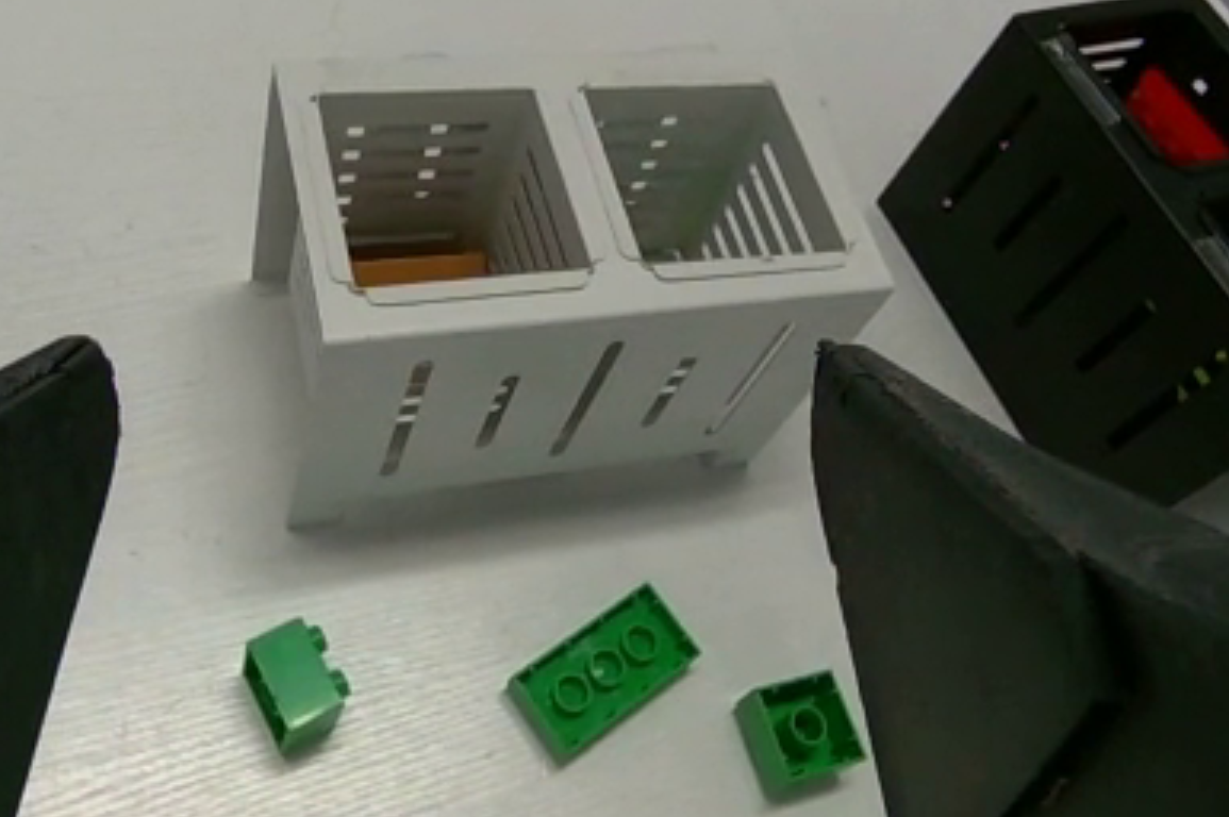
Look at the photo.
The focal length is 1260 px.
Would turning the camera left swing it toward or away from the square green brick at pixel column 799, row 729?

away from

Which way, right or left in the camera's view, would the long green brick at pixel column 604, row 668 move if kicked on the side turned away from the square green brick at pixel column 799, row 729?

right

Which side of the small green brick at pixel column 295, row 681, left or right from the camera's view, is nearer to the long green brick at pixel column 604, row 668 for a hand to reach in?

right

